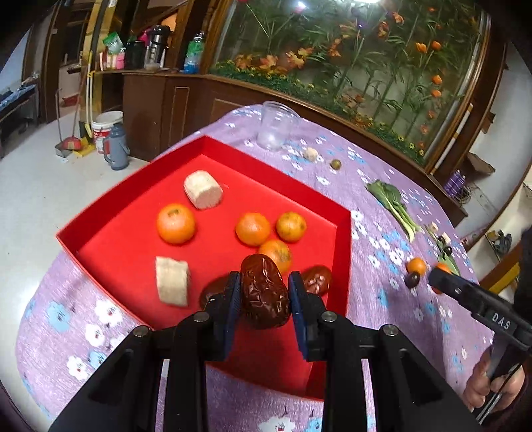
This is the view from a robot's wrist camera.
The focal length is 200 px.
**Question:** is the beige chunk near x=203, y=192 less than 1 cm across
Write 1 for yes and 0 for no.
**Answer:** 0

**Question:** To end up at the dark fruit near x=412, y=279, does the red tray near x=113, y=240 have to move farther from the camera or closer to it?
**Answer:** Farther.

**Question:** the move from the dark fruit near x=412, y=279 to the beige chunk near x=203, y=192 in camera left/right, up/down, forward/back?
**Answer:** Left 27.8 cm / up 11.3 cm / back 4.1 cm.

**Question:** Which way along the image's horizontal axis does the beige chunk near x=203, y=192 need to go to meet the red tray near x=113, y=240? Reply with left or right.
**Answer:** Left.

